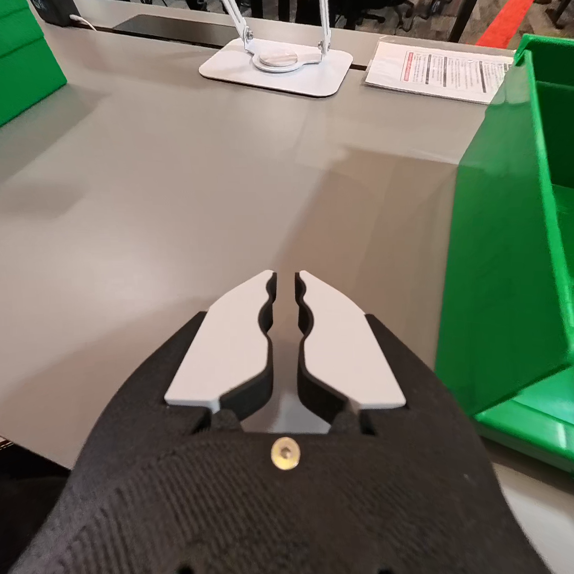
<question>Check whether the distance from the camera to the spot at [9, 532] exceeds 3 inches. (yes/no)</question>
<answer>yes</answer>
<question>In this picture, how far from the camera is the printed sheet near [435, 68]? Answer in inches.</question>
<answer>~15.7 inches</answer>
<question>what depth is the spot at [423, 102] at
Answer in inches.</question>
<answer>~13.6 inches</answer>
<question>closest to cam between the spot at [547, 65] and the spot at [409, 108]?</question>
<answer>the spot at [547, 65]</answer>
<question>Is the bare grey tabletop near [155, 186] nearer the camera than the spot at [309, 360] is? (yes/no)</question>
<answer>no</answer>
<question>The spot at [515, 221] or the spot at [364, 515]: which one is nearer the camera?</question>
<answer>the spot at [364, 515]</answer>
